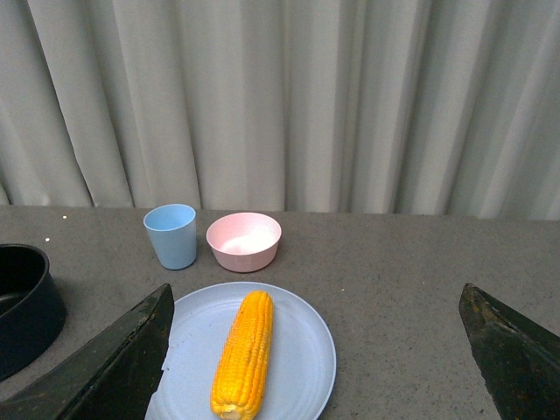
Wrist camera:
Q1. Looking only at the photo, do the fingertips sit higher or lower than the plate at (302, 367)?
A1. higher

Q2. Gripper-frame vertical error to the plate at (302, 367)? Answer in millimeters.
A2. down by 271

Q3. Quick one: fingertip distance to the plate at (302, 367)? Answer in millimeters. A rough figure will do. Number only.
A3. 322

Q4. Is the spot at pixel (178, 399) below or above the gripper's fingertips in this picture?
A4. below

